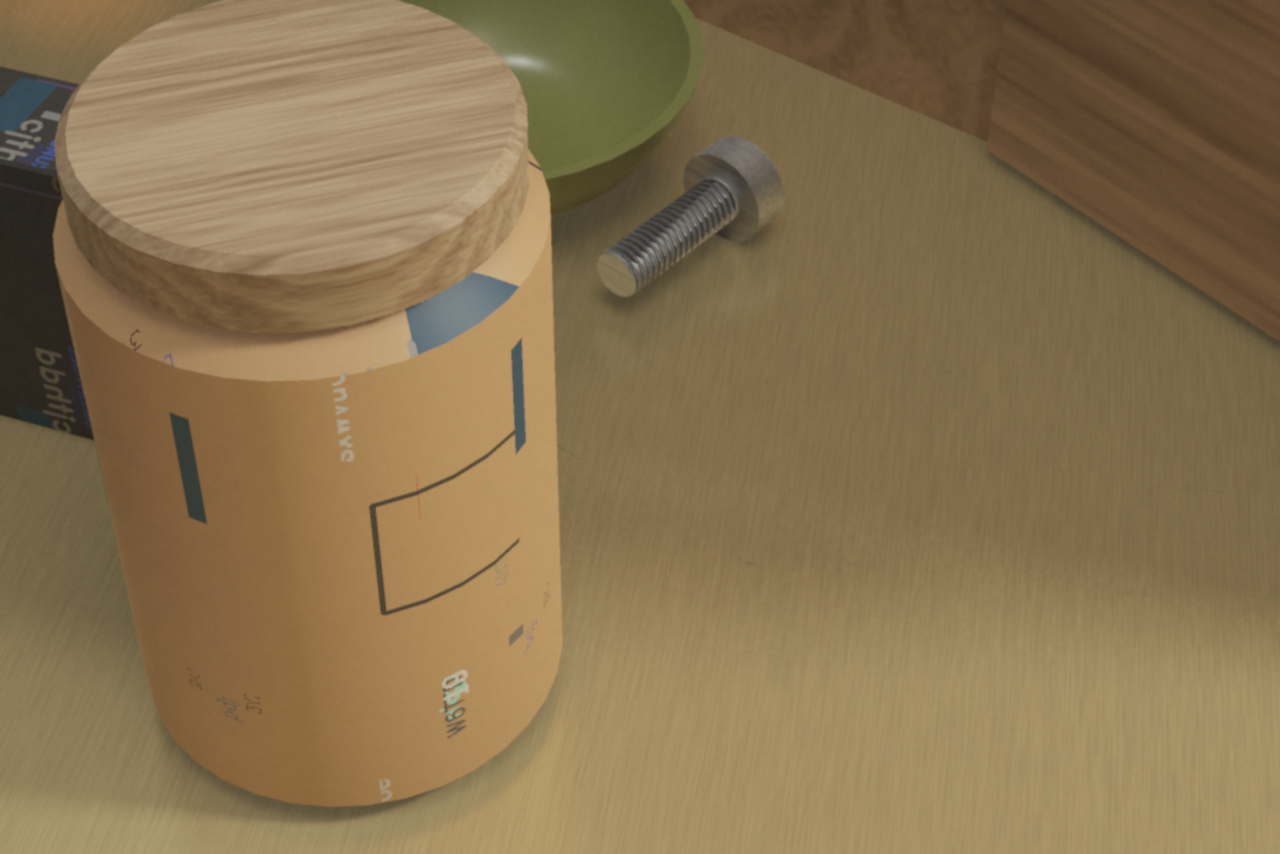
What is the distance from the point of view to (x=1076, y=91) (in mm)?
532

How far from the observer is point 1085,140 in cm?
53.7

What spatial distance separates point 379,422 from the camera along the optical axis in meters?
0.36

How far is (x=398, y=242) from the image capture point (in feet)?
1.12

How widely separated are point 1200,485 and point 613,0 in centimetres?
19.4

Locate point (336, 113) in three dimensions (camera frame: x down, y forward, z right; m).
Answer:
(-0.049, 0.362, -0.047)

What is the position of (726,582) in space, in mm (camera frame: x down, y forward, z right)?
(31, 467, 17)

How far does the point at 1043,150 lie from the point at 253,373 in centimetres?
26.1

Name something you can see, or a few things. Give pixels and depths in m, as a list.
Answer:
- jar (320, 387): 0.349 m

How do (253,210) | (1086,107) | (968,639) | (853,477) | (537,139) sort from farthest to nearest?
1. (537,139)
2. (1086,107)
3. (853,477)
4. (968,639)
5. (253,210)

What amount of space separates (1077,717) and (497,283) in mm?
155

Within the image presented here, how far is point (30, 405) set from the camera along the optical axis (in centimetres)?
49.4

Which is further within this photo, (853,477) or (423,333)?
(853,477)

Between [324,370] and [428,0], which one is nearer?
[324,370]

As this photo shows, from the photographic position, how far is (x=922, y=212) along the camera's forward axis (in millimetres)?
554

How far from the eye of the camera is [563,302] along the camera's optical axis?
52.9 centimetres

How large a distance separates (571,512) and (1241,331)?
160 mm

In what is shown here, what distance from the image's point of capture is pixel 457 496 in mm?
376
